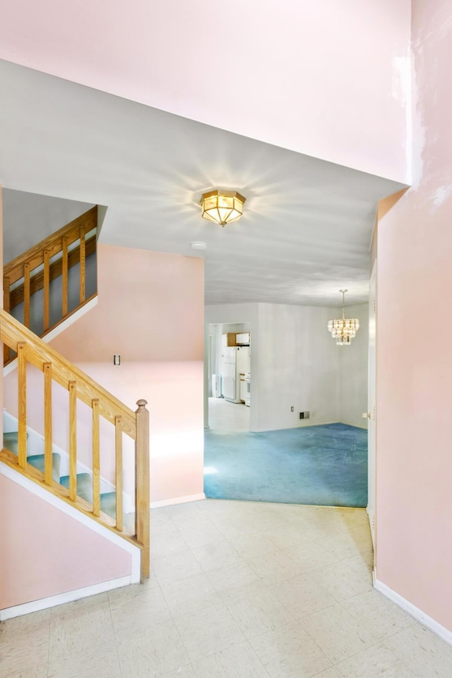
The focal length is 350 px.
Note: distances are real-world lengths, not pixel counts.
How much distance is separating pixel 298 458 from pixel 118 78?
187 inches

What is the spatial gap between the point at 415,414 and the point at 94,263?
3.27 meters

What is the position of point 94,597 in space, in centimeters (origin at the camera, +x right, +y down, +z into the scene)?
(-82, 161, 215)

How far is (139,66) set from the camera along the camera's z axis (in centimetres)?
143

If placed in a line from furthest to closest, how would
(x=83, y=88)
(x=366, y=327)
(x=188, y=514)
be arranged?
(x=366, y=327) > (x=188, y=514) > (x=83, y=88)

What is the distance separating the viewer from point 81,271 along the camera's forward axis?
3319 mm

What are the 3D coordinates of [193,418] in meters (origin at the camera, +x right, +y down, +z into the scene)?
(-0.34, 0.83, 3.62)

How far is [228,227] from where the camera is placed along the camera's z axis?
9.09ft

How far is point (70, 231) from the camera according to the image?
3.34 metres

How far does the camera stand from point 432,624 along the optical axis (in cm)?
182

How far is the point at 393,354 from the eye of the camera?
7.01ft

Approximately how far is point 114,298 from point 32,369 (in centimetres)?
95

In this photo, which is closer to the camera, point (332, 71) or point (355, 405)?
point (332, 71)

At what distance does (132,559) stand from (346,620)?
1.35 m

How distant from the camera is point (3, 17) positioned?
1270 mm

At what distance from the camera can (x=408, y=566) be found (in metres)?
1.98

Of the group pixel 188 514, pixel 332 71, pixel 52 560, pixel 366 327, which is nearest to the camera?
pixel 332 71

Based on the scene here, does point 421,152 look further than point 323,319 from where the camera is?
No

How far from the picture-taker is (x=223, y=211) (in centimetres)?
219

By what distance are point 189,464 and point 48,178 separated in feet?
9.04

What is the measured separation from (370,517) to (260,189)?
2843mm

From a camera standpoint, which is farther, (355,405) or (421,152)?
(355,405)

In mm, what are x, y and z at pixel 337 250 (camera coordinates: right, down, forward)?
(1076, -855, 3363)
